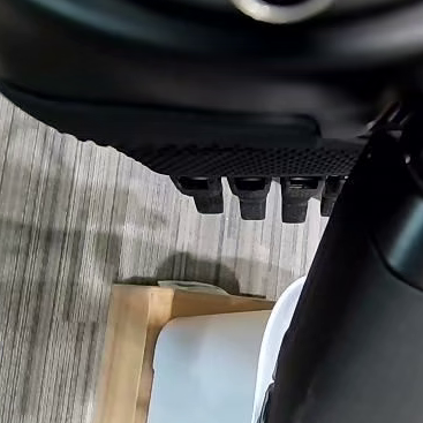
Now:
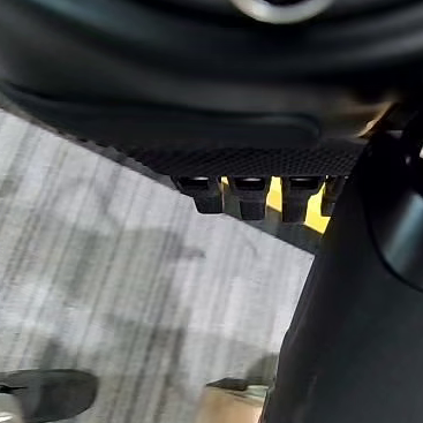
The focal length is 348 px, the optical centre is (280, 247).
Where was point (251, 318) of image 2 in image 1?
[155, 222]
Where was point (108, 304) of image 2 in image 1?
out of view
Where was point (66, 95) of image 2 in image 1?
on the gripper
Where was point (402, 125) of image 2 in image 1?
on the gripper
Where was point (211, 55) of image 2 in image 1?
on the gripper
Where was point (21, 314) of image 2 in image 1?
out of view
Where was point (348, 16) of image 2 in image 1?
on the gripper
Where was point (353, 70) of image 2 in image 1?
on the gripper
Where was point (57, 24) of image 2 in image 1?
on the gripper
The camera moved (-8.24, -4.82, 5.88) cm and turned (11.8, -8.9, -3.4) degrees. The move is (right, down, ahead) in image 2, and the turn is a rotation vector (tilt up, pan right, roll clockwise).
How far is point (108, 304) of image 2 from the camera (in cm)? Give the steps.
In image 1: out of view, so can't triangulate
Depth: about 52.5 cm
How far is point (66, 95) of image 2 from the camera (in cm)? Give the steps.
In image 1: it moves with the camera, so can't triangulate
Depth: about 5.1 cm
